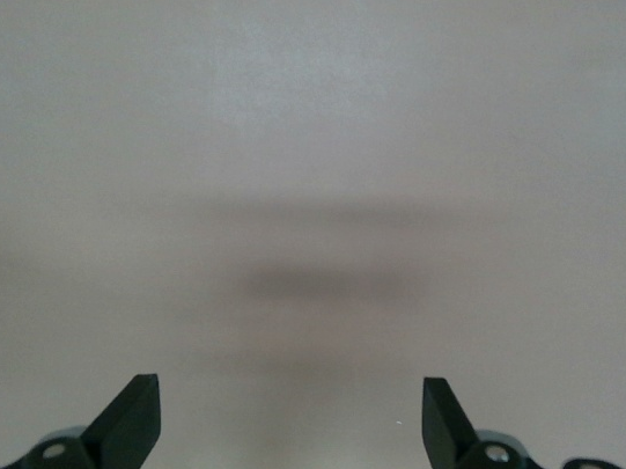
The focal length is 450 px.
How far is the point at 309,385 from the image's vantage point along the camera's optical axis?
60.9 centimetres

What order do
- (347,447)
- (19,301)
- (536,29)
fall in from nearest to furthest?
(536,29) < (19,301) < (347,447)

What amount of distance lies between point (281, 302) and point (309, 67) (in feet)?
0.960

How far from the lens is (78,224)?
1.828 feet

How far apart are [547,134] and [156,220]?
495mm

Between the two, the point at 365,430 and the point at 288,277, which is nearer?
the point at 288,277

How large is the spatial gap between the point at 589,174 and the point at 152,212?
55.0 centimetres

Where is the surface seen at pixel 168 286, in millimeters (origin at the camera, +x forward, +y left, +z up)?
(576, 184, -66)

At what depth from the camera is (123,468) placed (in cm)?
12.8

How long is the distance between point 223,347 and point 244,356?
0.029 m

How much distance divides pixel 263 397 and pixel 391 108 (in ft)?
1.358

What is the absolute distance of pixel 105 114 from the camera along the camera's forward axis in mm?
529

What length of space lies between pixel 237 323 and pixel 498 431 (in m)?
0.396

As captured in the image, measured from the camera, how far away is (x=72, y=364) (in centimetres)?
59.8

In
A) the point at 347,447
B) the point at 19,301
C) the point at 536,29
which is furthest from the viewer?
the point at 347,447

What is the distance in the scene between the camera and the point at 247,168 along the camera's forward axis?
54.5cm

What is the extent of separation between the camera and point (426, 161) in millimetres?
546

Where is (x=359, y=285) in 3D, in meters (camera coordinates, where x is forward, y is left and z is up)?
(0.579, -0.060, -0.065)

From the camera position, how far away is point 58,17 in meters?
0.505

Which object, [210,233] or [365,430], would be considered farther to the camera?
[365,430]

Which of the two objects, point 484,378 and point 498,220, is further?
point 484,378

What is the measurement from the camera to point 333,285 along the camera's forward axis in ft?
1.899

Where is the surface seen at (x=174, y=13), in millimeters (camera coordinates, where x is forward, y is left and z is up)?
(505, 158, 252)
